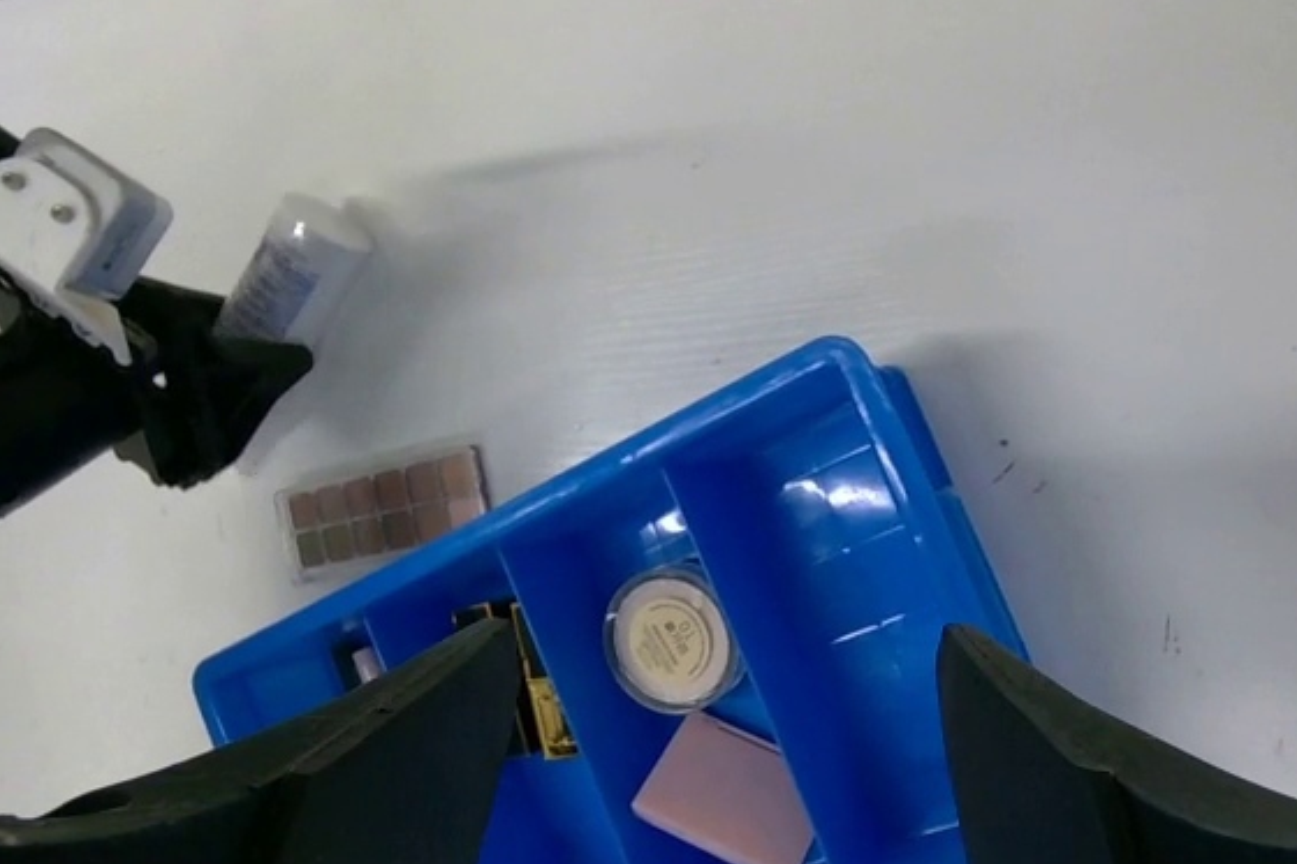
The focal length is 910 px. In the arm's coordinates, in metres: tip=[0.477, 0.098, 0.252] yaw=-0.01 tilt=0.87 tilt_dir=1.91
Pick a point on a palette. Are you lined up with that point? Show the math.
Palette: pixel (350, 517)
Spot straight below the gripper: (921, 554)
Offset right in the image ~ -0.315 m
Offset up in the image ~ 0.000 m
Image right, in the arm's axes = (cos(yaw), sin(yaw)) = (cos(-0.01), sin(-0.01)) = (1.000, -0.010)
Image up, in the arm's axes = (-sin(yaw), cos(yaw)) = (0.010, 1.000)
Move = offset right * image right + offset up * image up = -0.315 * (1.000, -0.010) + 0.000 * (0.010, 1.000) = (-0.315, 0.003) m
New position = tip + move = (0.477, 0.098) + (-0.315, 0.003) = (0.162, 0.101) m
Distance to move = sqrt((-0.315)**2 + 0.003**2) = 0.315 m
Lined up (within 0.02 m)? 0.315 >= 0.02, so no
